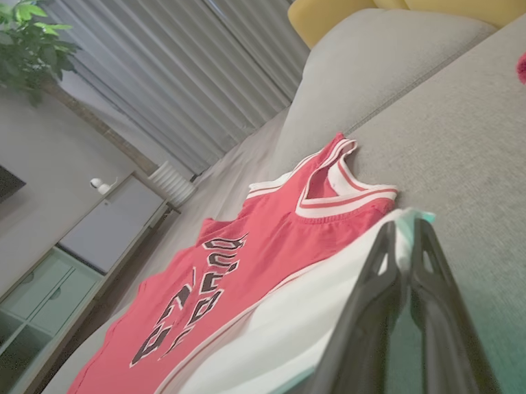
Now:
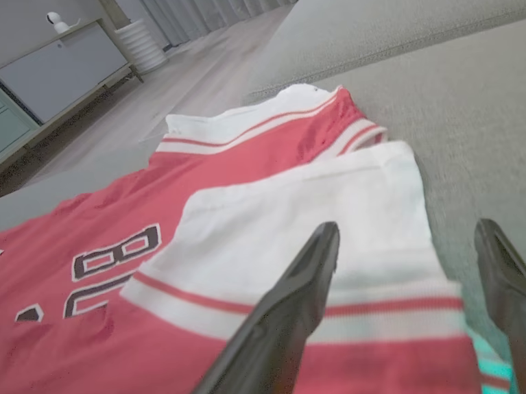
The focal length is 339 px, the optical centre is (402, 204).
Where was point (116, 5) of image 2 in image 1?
[144, 156]
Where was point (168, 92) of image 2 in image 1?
[204, 213]
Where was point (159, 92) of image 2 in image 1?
[196, 217]
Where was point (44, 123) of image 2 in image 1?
[107, 273]
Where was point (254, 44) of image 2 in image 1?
[265, 150]
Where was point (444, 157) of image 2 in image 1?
[406, 167]
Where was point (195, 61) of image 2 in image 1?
[219, 181]
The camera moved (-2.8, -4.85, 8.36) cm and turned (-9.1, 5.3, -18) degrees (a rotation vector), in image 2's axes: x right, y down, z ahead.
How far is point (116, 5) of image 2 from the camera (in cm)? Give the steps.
Same point in image 1: (144, 156)
Lens distortion: too large to triangulate
Depth ≈ 255.4 cm
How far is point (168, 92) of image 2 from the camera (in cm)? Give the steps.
Same point in image 1: (204, 213)
Lens distortion: small
Corrected for the turn = (204, 213) rotated by (9.1, -5.3, 18) degrees = (171, 86)
Disparity in y = 86 - 92 = -6 px, too small to triangulate
Depth ≈ 208.3 cm
